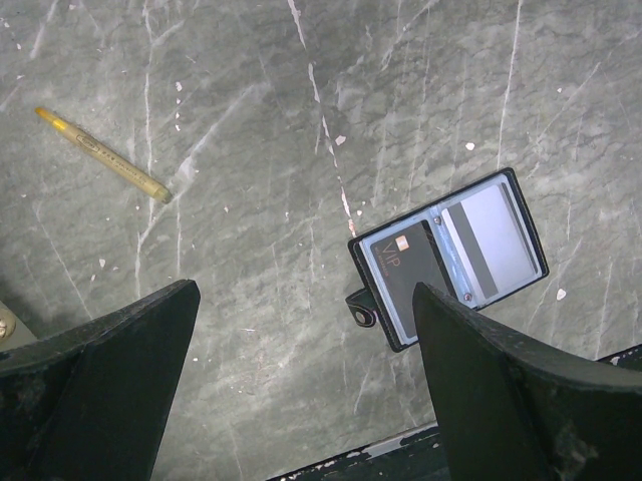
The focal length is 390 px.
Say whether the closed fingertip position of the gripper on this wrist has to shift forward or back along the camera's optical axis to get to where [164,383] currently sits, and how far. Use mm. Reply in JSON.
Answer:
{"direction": "back", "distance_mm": 31}

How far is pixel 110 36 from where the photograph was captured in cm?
28.4

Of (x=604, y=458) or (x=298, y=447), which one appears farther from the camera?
(x=298, y=447)

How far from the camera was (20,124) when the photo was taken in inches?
10.97

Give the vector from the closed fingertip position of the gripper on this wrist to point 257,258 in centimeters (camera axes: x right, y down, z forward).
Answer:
(-5.1, -0.7, 16.1)

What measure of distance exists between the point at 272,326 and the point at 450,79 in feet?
0.82

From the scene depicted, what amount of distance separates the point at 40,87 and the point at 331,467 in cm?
37.2

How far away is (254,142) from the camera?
0.999ft

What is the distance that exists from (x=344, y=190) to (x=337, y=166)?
0.066 feet

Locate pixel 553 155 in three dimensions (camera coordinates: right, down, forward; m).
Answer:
(0.206, -0.077, 0.344)

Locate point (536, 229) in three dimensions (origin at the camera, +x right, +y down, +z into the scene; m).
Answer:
(0.186, -0.011, 0.337)

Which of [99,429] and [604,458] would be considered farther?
[99,429]

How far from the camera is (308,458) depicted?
32.8 cm

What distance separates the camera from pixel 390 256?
31.7 centimetres

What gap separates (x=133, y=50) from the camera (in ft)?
0.94

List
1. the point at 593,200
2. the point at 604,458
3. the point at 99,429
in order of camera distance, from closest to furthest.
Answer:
the point at 604,458 < the point at 99,429 < the point at 593,200

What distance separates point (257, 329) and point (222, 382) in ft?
0.17

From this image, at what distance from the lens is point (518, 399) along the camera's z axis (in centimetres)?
7.0

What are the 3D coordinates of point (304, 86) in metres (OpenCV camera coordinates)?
(-0.012, -0.123, 0.307)

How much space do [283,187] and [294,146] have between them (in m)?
0.03

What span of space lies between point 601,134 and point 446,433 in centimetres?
35.7

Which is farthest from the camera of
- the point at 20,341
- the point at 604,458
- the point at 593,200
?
the point at 593,200

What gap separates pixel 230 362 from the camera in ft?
1.03

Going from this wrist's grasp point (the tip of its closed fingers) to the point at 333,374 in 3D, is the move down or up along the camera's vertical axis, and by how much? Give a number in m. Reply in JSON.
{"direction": "down", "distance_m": 0.090}

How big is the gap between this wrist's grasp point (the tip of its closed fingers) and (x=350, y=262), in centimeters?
17.5

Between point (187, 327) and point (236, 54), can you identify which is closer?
point (187, 327)

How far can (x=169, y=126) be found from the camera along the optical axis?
0.29 m
